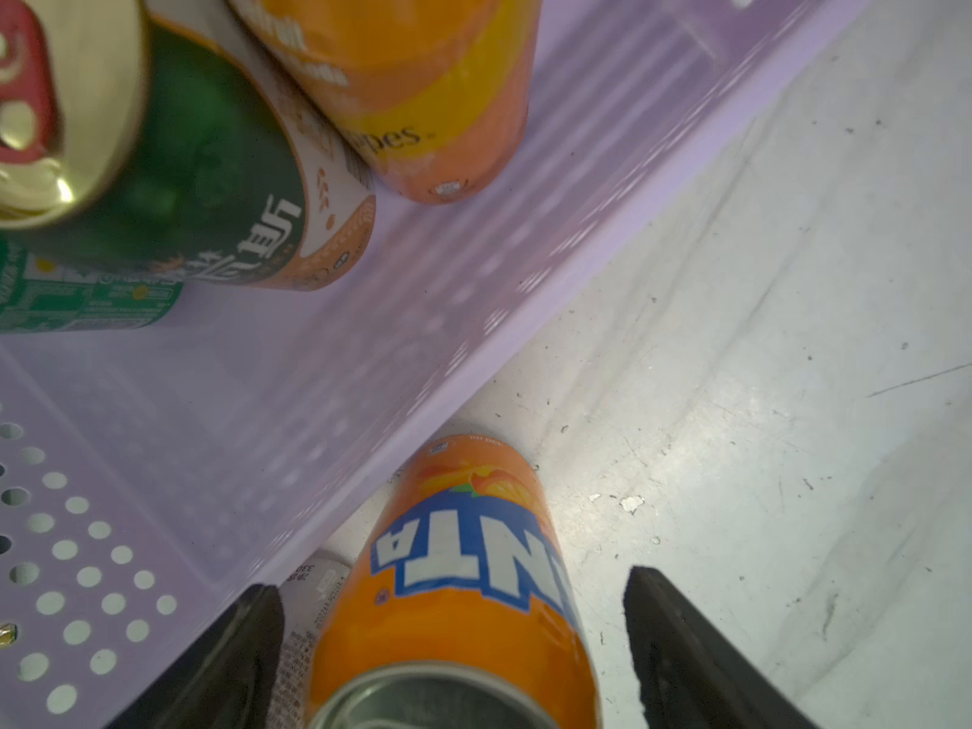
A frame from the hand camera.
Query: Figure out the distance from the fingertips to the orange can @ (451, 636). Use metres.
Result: 0.022 metres
